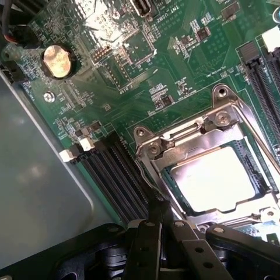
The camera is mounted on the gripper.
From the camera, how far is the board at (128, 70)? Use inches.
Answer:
5.4 inches
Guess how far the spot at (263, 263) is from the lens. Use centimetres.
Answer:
8.1 centimetres
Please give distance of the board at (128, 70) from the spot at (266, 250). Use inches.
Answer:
4.4 inches
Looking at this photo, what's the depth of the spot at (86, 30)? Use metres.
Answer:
0.136 metres
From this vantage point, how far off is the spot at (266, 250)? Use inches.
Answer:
3.3 inches
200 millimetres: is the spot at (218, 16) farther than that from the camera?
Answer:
No
